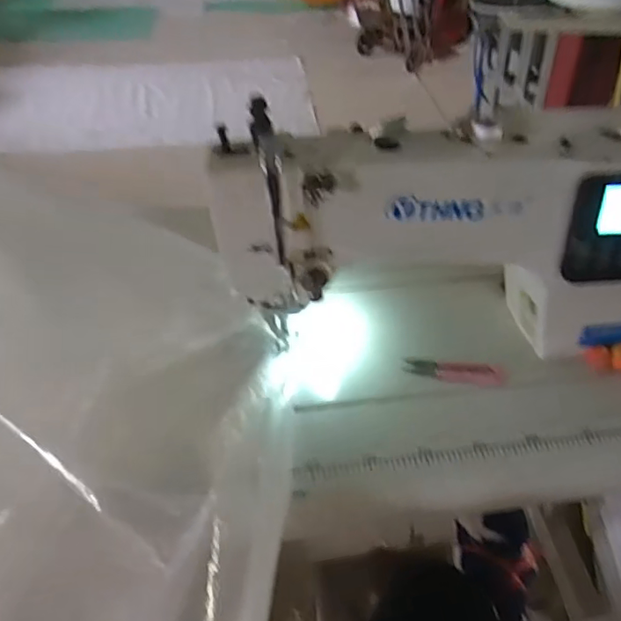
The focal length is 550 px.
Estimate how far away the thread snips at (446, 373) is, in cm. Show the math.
Edge pixels: (402, 367), (502, 376)
Actual size ≈ 10.5 cm
Apparent size = √((502 - 402)² + (376 - 367)²) = 100 px
Distance = focal length · actual size / apparent size = 550 · 10.5 / 100 = 57.8 cm
